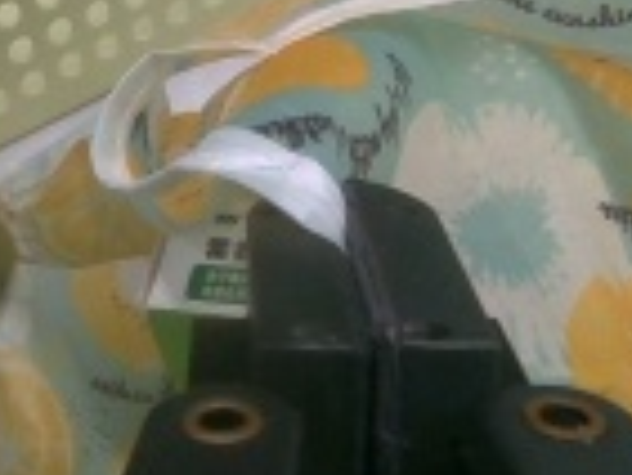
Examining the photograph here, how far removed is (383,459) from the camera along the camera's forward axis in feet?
0.27

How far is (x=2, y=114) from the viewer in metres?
0.34

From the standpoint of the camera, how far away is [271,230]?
0.11 m

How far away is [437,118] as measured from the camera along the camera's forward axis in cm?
15.6

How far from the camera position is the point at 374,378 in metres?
0.08

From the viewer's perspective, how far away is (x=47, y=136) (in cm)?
35.2

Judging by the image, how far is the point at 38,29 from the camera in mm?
324

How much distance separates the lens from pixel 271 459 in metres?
0.07

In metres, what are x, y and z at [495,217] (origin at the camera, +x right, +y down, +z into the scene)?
(0.027, -0.003, 0.151)

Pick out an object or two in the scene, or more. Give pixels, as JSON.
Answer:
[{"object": "green box", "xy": [208, 284]}, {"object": "white handle strap", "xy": [239, 154]}]
